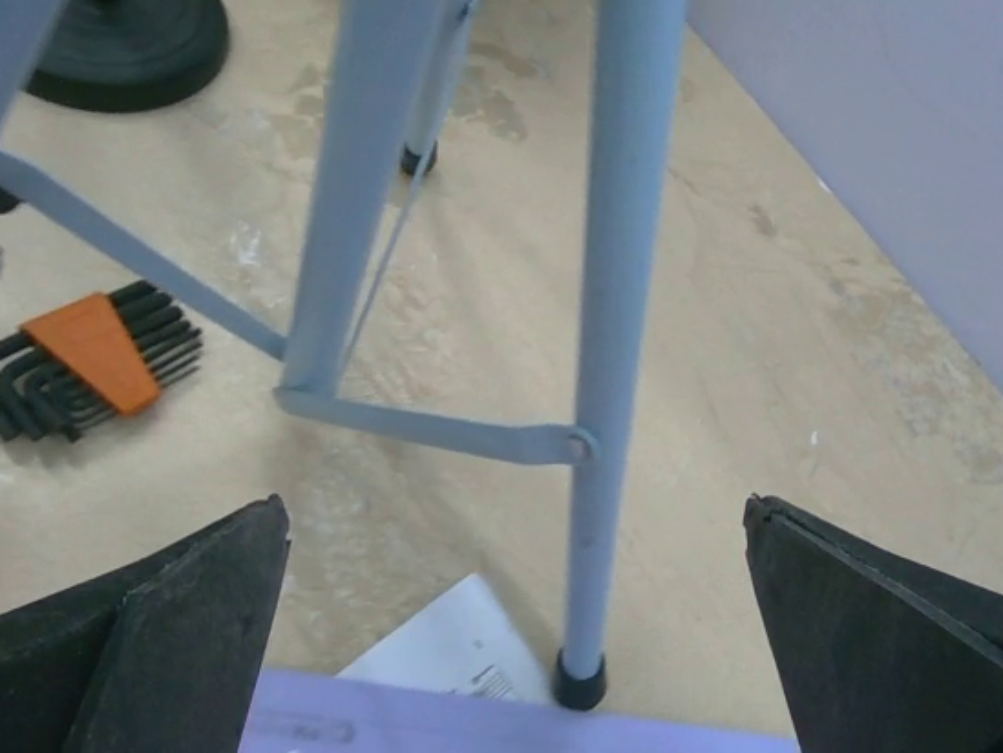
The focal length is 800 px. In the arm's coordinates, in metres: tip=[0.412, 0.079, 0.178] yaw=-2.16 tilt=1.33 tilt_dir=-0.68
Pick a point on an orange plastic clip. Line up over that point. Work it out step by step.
Orange plastic clip: at (84, 337)
Going straight down, the gripper lands at: (363, 670)
Error right in the image ≈ -0.115 m
Error up in the image ≈ 0.105 m
Image right, in the arm's axes = (cos(yaw), sin(yaw)) = (cos(-2.16), sin(-2.16)) = (-0.556, -0.831)
Image up, in the arm's axes = (-sin(yaw), cos(yaw)) = (0.831, -0.556)
Move = error right × image right + error up × image up = -0.115 × (-0.556, -0.831) + 0.105 × (0.831, -0.556) = (0.151, 0.037) m
New position = tip + move = (0.412, 0.079) + (0.151, 0.037) = (0.563, 0.116) m
Length of the move = √(0.151² + 0.037²) = 0.155 m
Lined up already (within 0.02 m)? 0.155 ≥ 0.02, so no
